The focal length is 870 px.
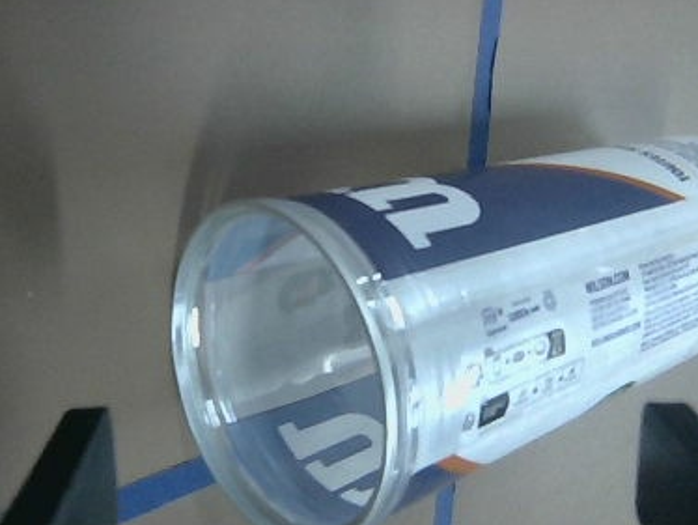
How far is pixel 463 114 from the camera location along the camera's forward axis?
270 mm

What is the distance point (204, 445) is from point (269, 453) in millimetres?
16

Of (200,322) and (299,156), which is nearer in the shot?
(200,322)

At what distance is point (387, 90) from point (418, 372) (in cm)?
10.3

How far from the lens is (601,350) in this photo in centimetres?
21.4

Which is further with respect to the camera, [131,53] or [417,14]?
[417,14]

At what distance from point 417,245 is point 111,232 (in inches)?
2.70

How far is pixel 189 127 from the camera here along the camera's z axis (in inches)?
7.92

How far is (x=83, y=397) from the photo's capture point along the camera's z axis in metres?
0.20

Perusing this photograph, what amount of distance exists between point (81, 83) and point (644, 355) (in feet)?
0.51

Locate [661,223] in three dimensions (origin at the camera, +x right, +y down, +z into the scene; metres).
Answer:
(0.083, -0.011, 0.237)

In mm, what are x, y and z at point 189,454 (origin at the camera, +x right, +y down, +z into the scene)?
(-41, 50, 228)

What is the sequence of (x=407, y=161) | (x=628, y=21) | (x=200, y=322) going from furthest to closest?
1. (x=628, y=21)
2. (x=407, y=161)
3. (x=200, y=322)

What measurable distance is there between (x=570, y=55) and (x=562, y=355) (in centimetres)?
13.9

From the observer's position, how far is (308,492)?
7.92 inches

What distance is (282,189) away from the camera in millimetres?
226

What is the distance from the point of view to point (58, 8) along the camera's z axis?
0.17m

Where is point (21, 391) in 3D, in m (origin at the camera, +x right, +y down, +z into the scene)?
(-0.071, 0.028, 0.189)

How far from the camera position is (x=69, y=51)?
0.18 meters

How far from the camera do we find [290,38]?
0.21 m

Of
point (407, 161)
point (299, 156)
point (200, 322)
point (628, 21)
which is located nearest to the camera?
point (200, 322)

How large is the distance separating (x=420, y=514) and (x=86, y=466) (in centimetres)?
20.1

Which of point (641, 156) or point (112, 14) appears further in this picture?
point (641, 156)
